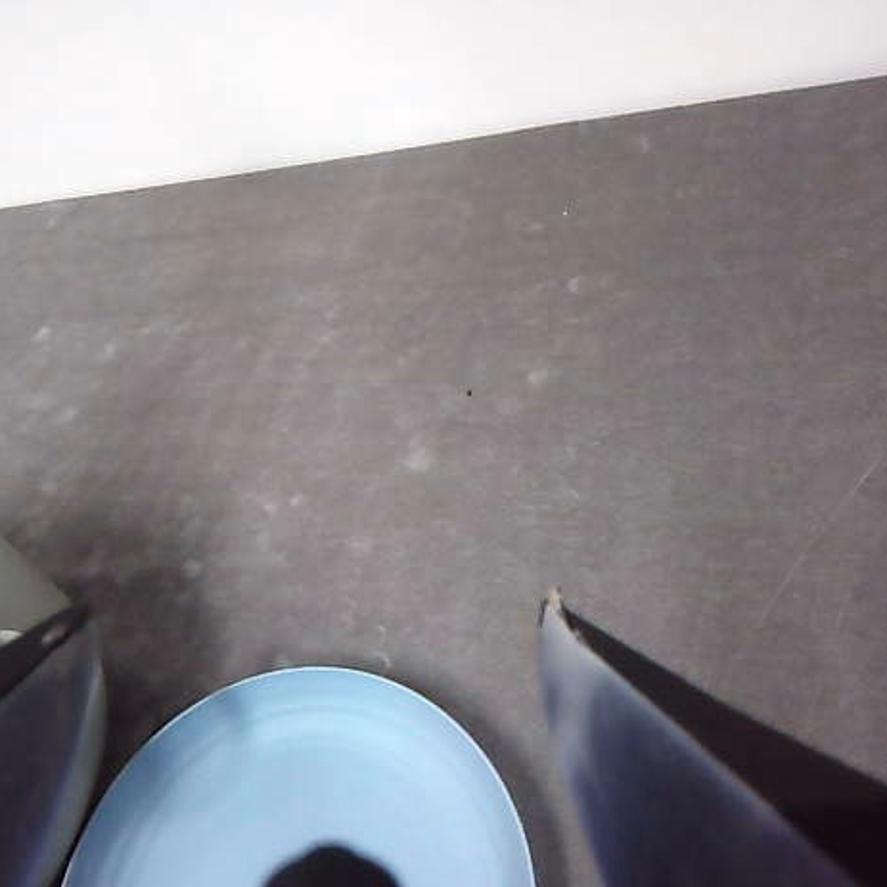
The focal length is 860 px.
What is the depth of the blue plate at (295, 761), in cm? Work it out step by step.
Real size ≈ 17.7 cm
Opposite edges: (108, 793), (506, 793)
Size in the image = 506 − 108 = 398 px
Depth = focal length × real size / size in the image = 860 × 17.7 / 398 = 38.2 cm
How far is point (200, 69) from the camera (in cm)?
71.6
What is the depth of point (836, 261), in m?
0.495
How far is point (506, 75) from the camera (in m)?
0.660
